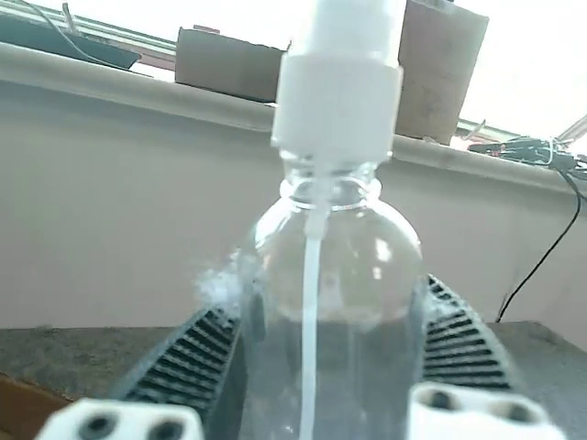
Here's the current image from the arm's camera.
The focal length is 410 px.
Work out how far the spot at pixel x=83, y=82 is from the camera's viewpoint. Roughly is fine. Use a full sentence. Looking through the camera, the spot at pixel x=83, y=82 is about 14 in away.
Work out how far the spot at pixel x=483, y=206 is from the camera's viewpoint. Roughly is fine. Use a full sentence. Looking through the camera, the spot at pixel x=483, y=206 is about 23 in away.
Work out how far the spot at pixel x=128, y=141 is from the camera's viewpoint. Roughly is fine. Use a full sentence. Looking through the camera, the spot at pixel x=128, y=141 is about 16 in away.
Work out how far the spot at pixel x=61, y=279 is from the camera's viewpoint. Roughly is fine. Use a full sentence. Looking through the camera, the spot at pixel x=61, y=279 is about 17 in away.
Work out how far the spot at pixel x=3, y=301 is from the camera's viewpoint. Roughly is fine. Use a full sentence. Looking through the camera, the spot at pixel x=3, y=301 is about 16 in away.
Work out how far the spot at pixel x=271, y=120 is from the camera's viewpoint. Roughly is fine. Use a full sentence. Looking through the camera, the spot at pixel x=271, y=120 is about 17 in away.
